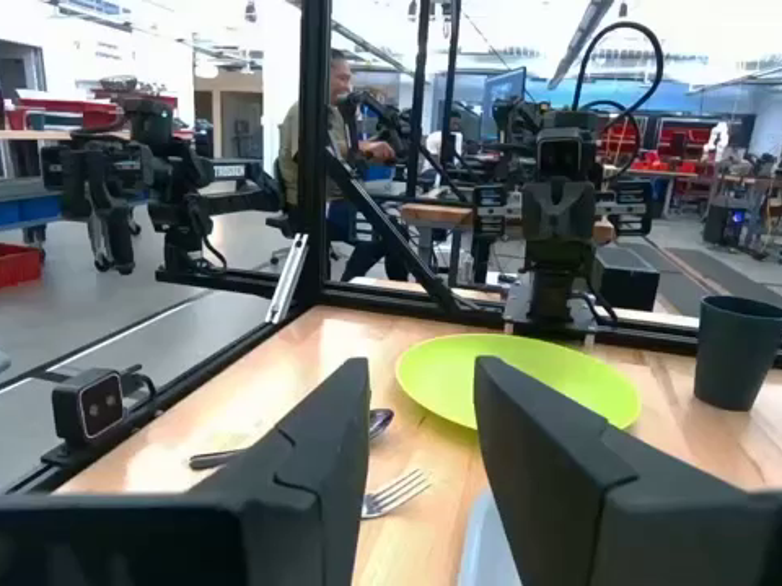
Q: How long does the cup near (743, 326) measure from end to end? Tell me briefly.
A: End to end, the cup near (743, 326) spans about 12.5 centimetres.
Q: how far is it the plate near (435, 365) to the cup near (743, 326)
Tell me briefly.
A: The plate near (435, 365) and the cup near (743, 326) sit about 31.9 centimetres from each other.
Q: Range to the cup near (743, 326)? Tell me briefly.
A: The cup near (743, 326) sits 52.7 centimetres from the camera.
